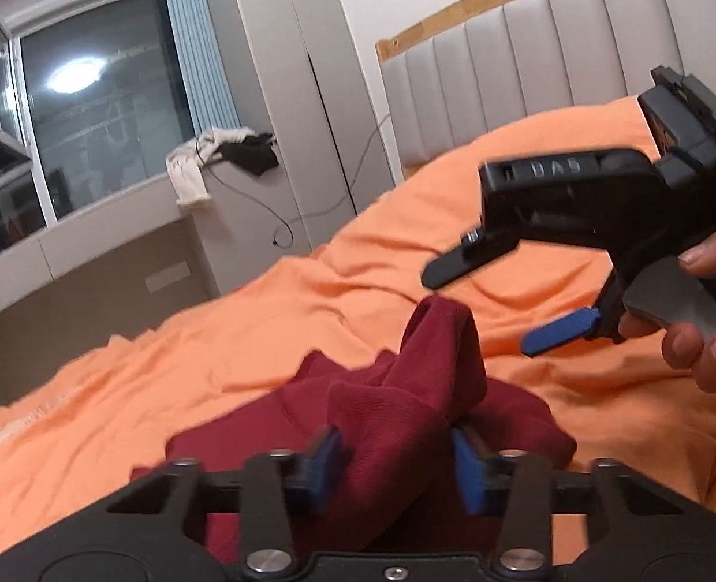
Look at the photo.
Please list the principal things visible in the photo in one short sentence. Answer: The photo shows a bed with orange bedding and a padded headboard, a dark red cloth, black grippers, a hand, a window, a blue curtain and some clothing on a ledge.
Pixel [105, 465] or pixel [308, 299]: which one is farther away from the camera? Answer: pixel [308, 299]
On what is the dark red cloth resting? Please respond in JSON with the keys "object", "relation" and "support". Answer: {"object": "dark red cloth", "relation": "on", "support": "orange bedding"}
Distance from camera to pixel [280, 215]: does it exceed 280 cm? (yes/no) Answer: no
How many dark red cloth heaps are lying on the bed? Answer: One heap.
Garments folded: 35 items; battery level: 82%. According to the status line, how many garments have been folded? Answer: 35 items.
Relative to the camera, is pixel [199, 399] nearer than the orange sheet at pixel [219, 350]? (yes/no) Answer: yes
